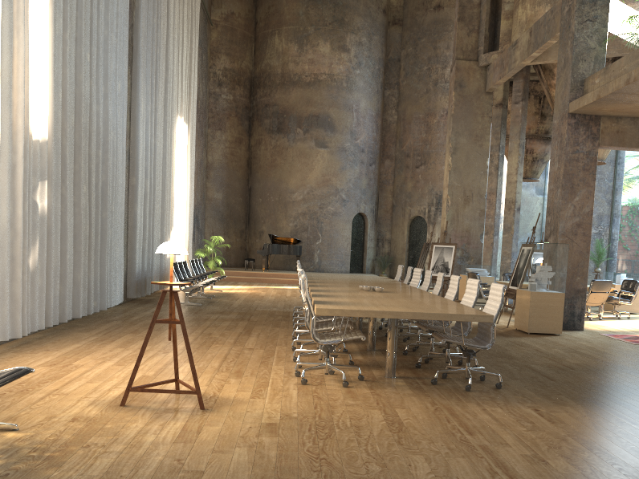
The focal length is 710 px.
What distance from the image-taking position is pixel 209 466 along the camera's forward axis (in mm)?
4012

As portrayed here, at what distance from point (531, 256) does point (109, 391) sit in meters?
47.2

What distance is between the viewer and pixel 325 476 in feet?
12.8

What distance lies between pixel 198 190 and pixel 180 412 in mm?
19191

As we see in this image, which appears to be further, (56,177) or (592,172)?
(592,172)

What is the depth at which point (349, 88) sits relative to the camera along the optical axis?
2610 centimetres

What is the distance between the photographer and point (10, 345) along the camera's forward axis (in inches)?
321

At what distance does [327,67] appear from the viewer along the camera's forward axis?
84.8ft

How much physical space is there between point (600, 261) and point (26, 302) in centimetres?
1546

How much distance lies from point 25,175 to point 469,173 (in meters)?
13.4

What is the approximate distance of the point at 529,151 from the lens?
21422 millimetres

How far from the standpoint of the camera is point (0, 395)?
5.64m

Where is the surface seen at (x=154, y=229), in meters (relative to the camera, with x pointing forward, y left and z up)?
(15.69, 3.59, 0.21)

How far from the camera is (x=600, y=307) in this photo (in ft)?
50.5

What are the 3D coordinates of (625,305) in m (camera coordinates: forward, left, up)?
(15.67, -6.97, -1.48)

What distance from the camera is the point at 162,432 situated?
4698mm

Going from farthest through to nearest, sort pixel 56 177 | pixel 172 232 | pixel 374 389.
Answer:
pixel 172 232 > pixel 56 177 > pixel 374 389

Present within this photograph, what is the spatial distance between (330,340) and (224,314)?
21.1 feet

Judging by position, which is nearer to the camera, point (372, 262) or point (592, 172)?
point (592, 172)

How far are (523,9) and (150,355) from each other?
13076 mm

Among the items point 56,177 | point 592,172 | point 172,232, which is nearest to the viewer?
point 56,177

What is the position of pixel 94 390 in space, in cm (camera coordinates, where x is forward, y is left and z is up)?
(594, 190, -127)

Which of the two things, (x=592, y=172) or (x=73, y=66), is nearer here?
(x=73, y=66)
